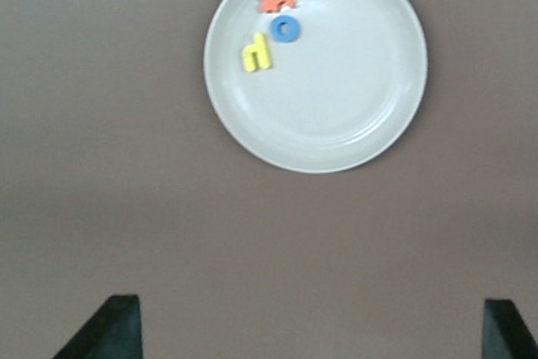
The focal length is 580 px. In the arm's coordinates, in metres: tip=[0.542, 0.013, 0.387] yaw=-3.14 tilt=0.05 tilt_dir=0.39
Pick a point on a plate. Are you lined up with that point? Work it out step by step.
Plate: pixel (316, 56)
Where the gripper would land: (360, 107)
Error right in the image ~ -0.040 m
Error up in the image ~ 0.049 m
Image right, in the arm's axes = (cos(yaw), sin(yaw)) = (cos(-3.14), sin(-3.14)) = (-1.000, -0.002)
Image up, in the arm's axes = (-sin(yaw), cos(yaw)) = (0.002, -1.000)
Move = error right * image right + error up * image up = -0.040 * (-1.000, -0.002) + 0.049 * (0.002, -1.000) = (0.040, -0.049) m
Goal = tip + move = (0.542, 0.013) + (0.040, -0.049) = (0.582, -0.036) m
Length of the move = sqrt(0.040**2 + (-0.049)**2) = 0.063 m
Lined up (within 0.02 m)? 0.063 >= 0.02, so no
